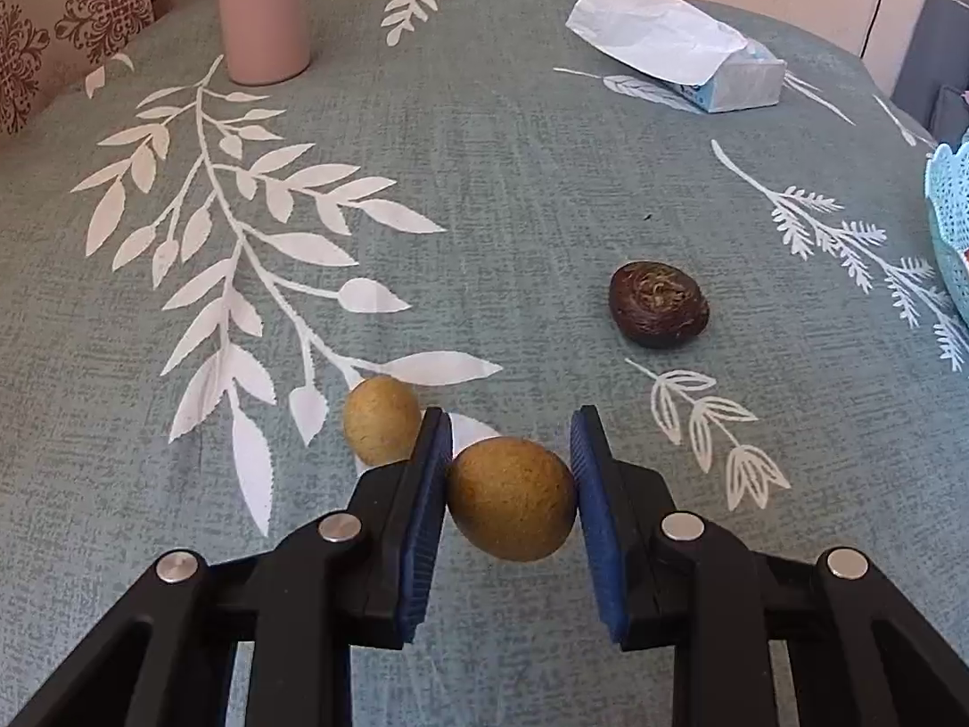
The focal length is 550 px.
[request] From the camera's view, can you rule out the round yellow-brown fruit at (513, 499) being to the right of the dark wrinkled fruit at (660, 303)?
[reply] Yes
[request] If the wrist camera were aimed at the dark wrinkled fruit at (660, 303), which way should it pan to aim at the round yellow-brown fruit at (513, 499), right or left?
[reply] Left
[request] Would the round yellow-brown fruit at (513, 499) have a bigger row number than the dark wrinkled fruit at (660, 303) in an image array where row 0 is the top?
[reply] Yes
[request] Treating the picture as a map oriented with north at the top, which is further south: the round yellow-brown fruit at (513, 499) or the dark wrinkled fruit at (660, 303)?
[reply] The round yellow-brown fruit
